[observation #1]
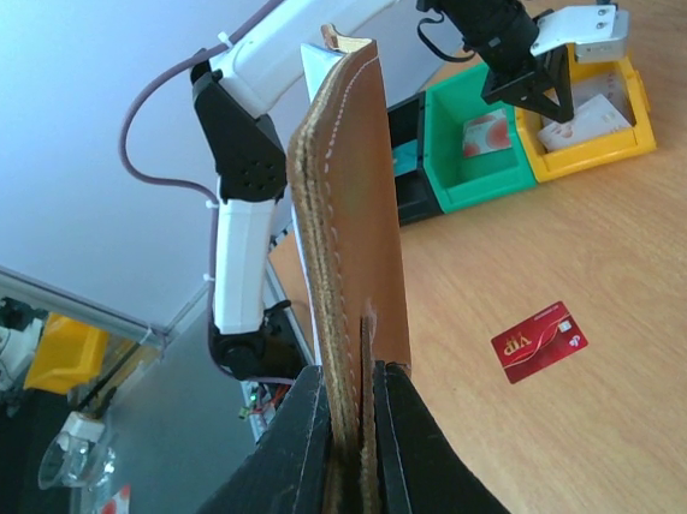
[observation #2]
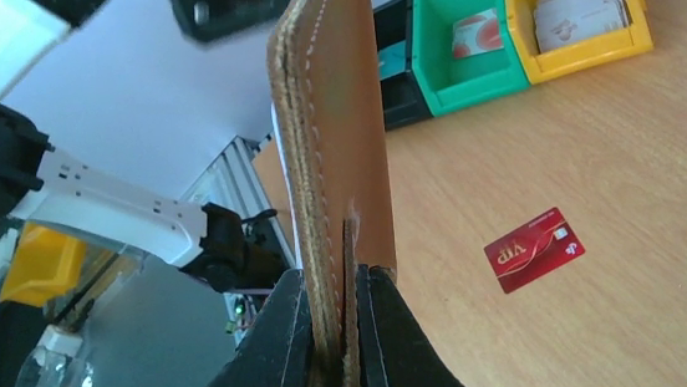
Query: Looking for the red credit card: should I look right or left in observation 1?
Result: right
